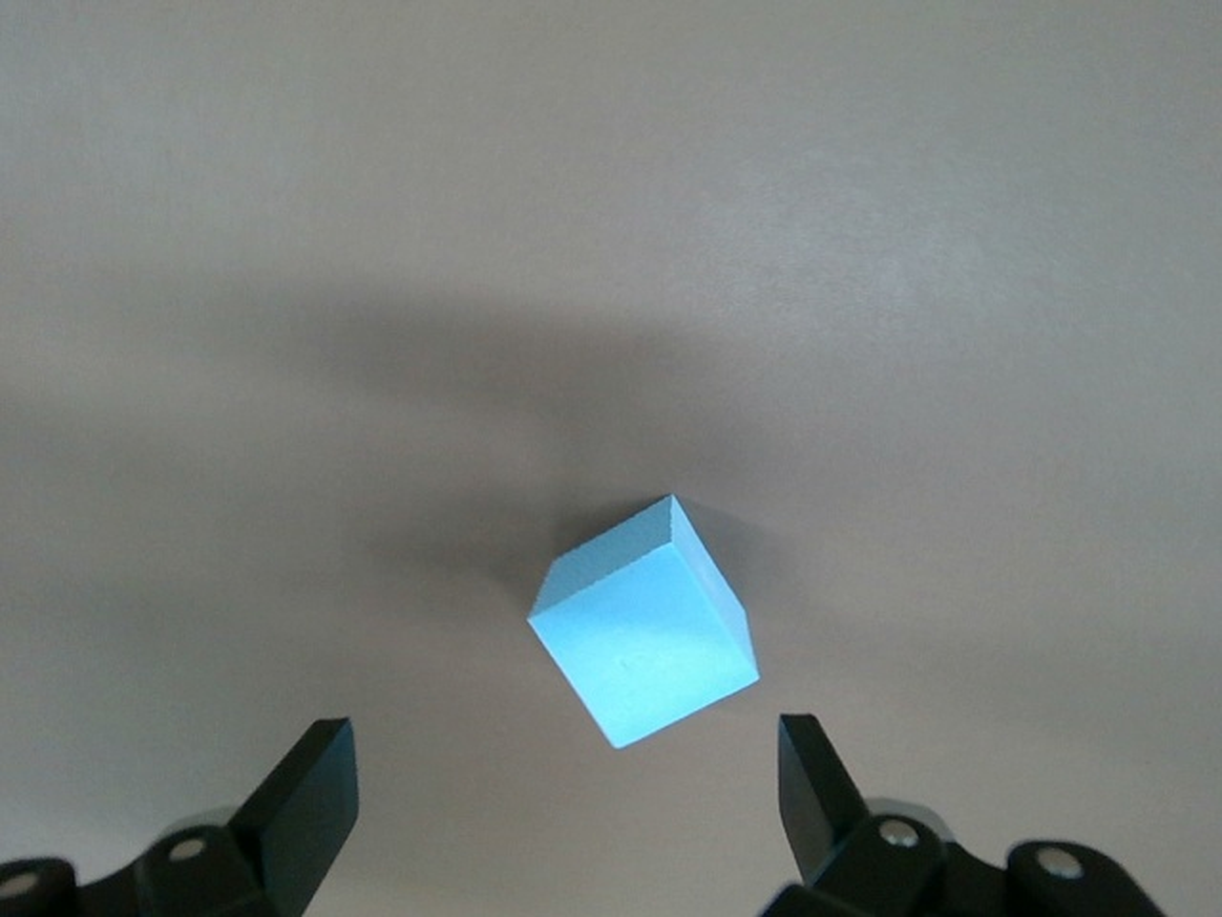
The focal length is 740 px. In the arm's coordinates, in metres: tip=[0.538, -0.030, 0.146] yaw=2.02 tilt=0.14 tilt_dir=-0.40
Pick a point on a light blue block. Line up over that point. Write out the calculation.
Light blue block: pixel (638, 616)
Spot straight below the gripper: (607, 585)
Offset right in the picture ~ 0.010 m
Offset up in the picture ~ -0.011 m
Picture right, in the arm's axes = (cos(yaw), sin(yaw)) = (cos(2.02), sin(2.02)) = (-0.434, 0.901)
Picture up, in the arm's axes = (-sin(yaw), cos(yaw)) = (-0.901, -0.434)
Move = offset right * picture right + offset up * picture up = 0.010 * (-0.434, 0.901) + (-0.011) * (-0.901, -0.434) = (0.006, 0.014) m
Goal = tip + move = (0.538, -0.030) + (0.006, 0.014) = (0.544, -0.016) m
Length of the move = sqrt(0.006**2 + 0.014**2) = 0.015 m
Lined up already (within 0.02 m)? 0.015 < 0.02, so yes
